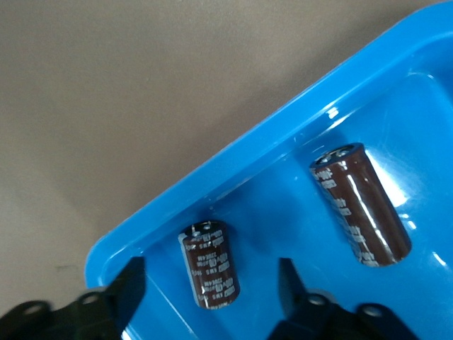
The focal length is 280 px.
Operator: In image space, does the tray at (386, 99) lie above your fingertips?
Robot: yes
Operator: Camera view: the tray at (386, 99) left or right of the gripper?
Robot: right
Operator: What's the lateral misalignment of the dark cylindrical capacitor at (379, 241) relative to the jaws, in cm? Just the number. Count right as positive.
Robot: 8.7
